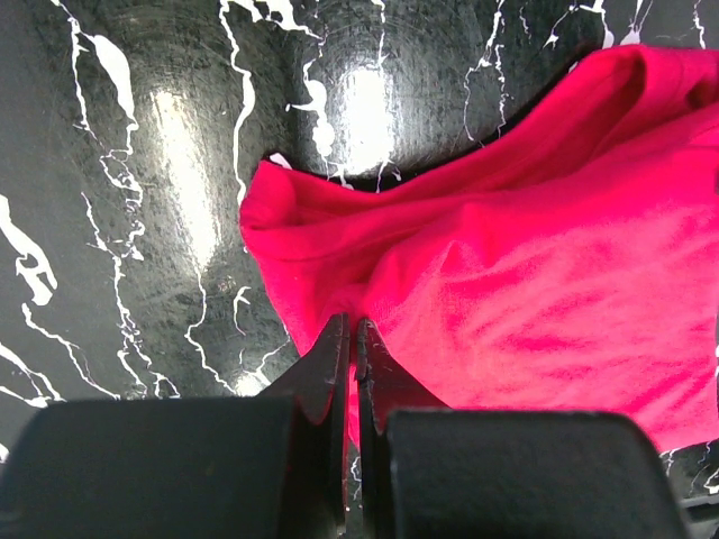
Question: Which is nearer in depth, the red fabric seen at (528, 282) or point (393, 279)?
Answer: Point (393, 279)

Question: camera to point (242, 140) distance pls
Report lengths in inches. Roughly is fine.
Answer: 7 inches

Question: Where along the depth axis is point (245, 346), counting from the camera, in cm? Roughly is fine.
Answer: 22 centimeters

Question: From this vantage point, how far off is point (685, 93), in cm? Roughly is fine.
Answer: 17 centimeters

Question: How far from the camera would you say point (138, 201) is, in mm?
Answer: 174 millimeters

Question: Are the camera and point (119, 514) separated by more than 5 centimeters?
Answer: No

